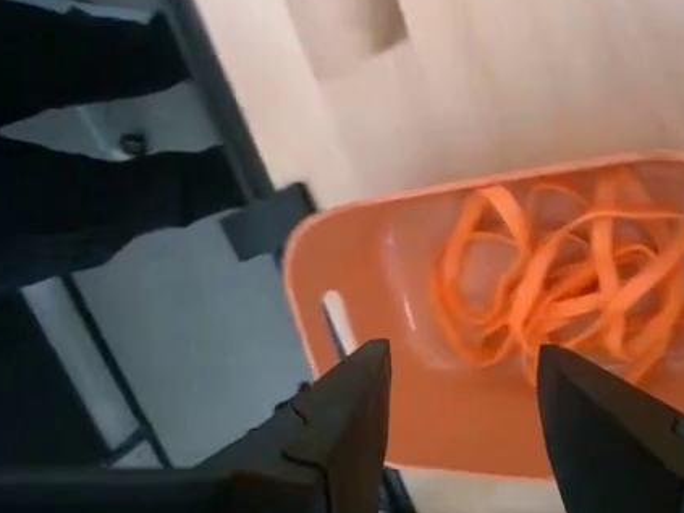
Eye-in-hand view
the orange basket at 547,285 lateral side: Right
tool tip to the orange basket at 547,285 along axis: 8.9 centimetres
